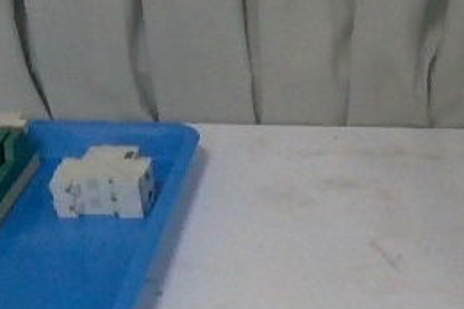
Ignore everything else; how wide is the white component at (x=109, y=181)? Reply in plain English.
Answer:
About 8.1 centimetres.
I'd like the distance from the camera to the white component at (x=109, y=181). Reply in plain English.
Answer:
That's 58.0 centimetres.
